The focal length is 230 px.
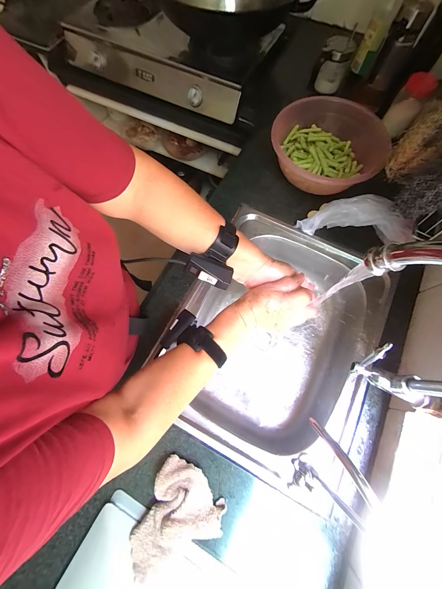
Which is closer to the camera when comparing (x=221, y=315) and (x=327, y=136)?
(x=221, y=315)

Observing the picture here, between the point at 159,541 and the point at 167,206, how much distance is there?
48.8 cm

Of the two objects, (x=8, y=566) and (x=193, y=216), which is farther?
(x=193, y=216)

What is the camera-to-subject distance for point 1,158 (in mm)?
158

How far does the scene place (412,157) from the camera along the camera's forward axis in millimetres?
383

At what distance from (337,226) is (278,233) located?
127mm

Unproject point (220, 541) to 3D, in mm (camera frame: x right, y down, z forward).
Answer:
(-1, 392, 370)

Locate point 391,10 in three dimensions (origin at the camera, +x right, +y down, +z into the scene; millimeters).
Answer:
(409, -683, 559)

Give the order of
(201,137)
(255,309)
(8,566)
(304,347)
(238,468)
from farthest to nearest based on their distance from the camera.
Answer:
(201,137), (304,347), (238,468), (255,309), (8,566)

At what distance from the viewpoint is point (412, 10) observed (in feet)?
1.56

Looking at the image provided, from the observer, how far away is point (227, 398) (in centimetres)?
53.9

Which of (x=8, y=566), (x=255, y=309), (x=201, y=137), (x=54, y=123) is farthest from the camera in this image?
(x=201, y=137)

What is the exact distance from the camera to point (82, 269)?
24.6 cm

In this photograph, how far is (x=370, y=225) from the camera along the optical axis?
47.6 cm

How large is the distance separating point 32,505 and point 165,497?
0.27 m

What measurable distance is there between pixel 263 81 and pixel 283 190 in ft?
1.62

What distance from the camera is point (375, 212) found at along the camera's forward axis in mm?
458

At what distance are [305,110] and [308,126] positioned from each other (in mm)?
34

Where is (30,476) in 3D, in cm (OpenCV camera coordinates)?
(-12.8, 12.3, 15.7)

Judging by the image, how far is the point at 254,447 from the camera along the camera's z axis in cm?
42.0

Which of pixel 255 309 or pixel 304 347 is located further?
pixel 304 347

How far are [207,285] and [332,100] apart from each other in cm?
53.3

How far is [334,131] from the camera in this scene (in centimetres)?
59.0
